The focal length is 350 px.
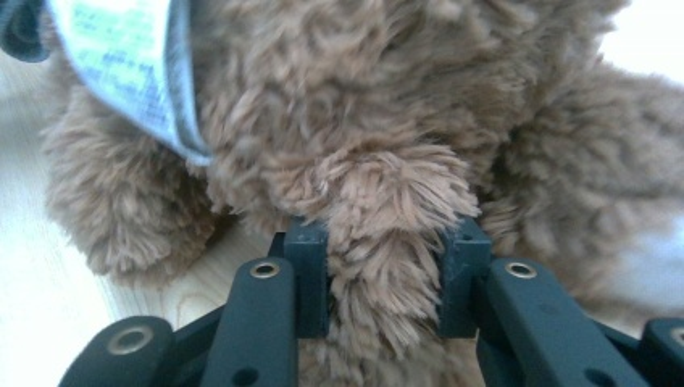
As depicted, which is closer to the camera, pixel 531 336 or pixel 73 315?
pixel 531 336

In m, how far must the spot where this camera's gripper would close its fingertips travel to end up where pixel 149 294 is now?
0.120

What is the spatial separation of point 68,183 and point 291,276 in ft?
0.298

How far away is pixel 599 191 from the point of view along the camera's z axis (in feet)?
0.301

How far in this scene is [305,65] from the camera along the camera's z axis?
0.075 m

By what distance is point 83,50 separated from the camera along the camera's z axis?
9.4 cm

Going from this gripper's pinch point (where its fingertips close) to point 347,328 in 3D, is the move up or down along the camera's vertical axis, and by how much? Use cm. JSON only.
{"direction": "down", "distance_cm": 2.3}

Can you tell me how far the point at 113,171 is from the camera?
0.355 feet

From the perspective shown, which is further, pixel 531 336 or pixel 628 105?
pixel 628 105

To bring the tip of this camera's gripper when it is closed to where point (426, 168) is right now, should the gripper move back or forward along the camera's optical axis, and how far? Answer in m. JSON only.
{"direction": "back", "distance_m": 0.032}

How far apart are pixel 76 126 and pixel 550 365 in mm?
136

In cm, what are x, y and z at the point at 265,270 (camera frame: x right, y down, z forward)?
(-1.5, 1.5, 7.0)

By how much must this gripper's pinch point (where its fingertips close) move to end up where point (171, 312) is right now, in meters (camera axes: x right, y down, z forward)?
(-0.087, 0.048, 0.048)

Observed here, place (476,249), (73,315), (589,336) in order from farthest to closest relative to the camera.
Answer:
1. (73,315)
2. (476,249)
3. (589,336)

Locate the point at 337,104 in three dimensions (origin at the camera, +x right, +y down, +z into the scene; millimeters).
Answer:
(-1, -20, 79)

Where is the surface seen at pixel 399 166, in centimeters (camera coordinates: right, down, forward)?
(1.3, -0.6, 8.0)

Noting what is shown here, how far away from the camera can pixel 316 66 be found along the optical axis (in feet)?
0.245

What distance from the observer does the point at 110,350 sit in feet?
0.170

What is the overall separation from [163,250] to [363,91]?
102 mm

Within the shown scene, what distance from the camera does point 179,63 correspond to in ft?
0.274

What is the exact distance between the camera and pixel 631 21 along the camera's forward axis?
0.740ft

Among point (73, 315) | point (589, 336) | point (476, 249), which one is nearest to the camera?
point (589, 336)

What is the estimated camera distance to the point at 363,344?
7.8 centimetres

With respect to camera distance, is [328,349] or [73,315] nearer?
[328,349]

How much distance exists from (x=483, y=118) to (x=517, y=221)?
0.115 feet

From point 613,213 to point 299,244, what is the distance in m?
0.082
